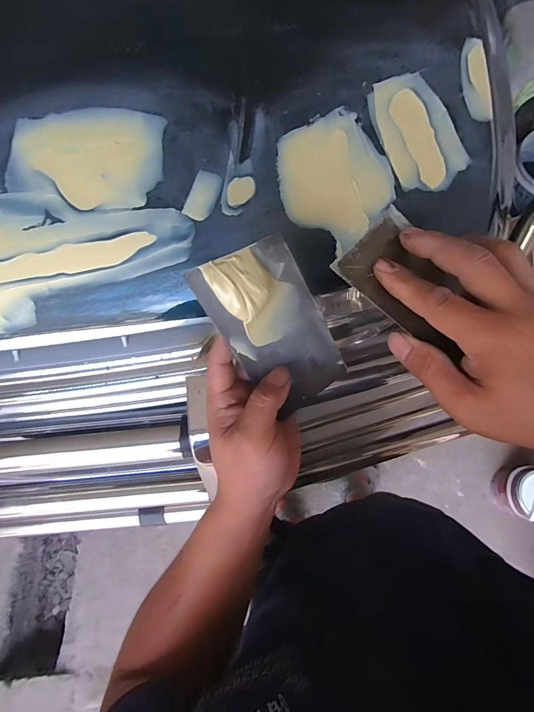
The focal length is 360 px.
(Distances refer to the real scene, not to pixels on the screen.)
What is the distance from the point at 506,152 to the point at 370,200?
28.6 centimetres

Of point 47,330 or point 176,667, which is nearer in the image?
point 176,667

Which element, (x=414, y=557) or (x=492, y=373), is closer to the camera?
(x=492, y=373)

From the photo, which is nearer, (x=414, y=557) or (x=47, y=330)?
(x=47, y=330)

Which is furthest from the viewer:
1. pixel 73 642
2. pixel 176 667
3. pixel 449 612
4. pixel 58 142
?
pixel 73 642

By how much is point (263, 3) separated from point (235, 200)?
0.203m

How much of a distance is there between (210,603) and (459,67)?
537 millimetres

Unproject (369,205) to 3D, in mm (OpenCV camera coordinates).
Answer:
(95, -139, 329)

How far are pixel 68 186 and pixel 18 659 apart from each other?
1.786m

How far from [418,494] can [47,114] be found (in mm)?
1506

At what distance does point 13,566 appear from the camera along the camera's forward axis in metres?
1.326

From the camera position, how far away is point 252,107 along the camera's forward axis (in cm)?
33.0

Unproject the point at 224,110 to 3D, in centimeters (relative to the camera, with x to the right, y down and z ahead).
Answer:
(-3.9, -22.5, 32.6)

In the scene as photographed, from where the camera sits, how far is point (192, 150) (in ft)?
1.055

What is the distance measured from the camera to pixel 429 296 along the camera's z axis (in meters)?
0.208

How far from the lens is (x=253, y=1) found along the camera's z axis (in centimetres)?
34.1

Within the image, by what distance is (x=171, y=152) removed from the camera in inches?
12.64

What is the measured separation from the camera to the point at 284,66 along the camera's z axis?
0.336 metres

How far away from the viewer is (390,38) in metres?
0.352

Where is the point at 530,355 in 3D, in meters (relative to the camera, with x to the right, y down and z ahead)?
(0.140, 0.000, 0.189)

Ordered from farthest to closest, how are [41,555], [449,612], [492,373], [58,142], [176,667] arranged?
1. [41,555]
2. [449,612]
3. [58,142]
4. [176,667]
5. [492,373]

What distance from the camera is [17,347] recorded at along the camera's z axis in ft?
1.431

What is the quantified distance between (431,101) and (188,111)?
23.2 centimetres
